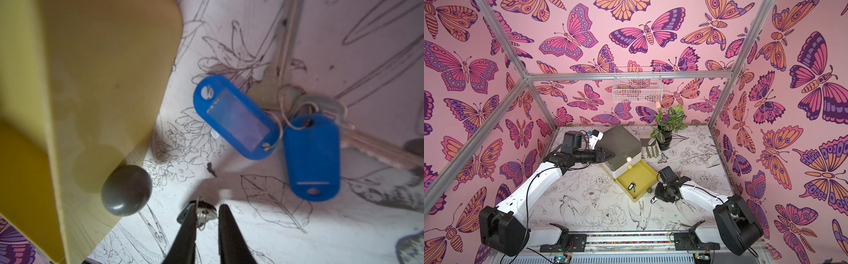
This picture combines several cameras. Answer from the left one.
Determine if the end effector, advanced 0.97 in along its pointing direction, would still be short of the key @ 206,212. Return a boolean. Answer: False
